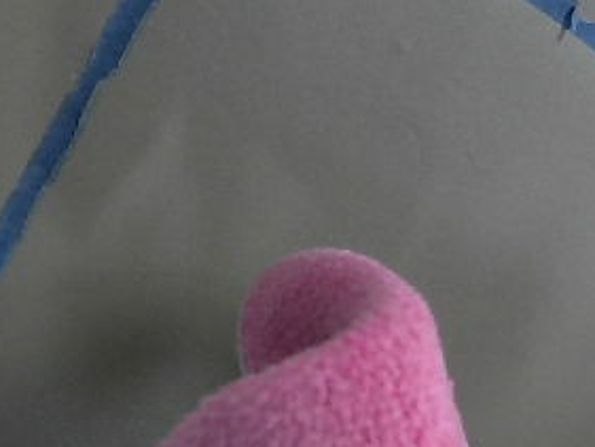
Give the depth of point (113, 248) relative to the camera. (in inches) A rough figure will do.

13 inches

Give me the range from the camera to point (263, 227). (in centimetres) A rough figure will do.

34 centimetres

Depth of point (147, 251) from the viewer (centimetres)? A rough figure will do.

33 centimetres

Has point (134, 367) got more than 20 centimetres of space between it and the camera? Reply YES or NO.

YES

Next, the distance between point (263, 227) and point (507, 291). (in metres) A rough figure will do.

0.09 metres

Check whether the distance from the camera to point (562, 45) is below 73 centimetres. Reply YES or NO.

YES

